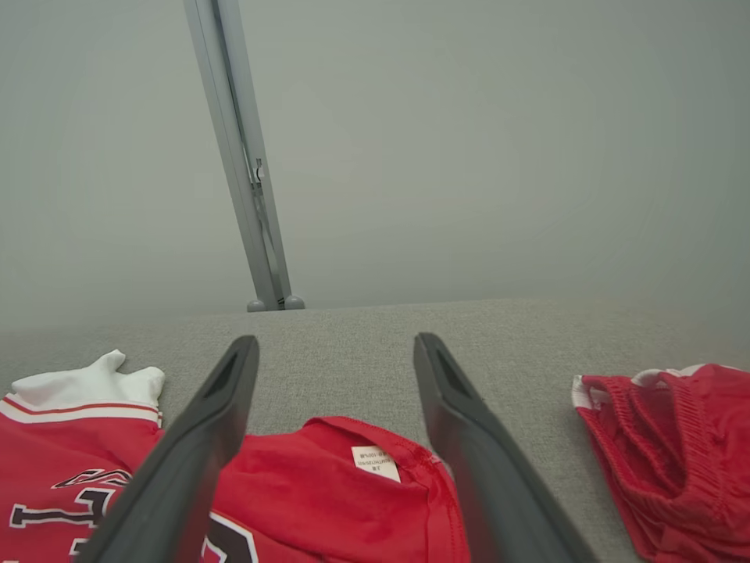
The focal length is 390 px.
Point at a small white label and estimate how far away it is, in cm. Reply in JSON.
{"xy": [372, 454], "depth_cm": 24.1}
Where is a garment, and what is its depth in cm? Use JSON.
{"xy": [712, 444], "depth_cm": 19.1}
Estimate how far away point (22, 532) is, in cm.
20.5
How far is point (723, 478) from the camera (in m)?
0.168
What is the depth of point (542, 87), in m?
0.538
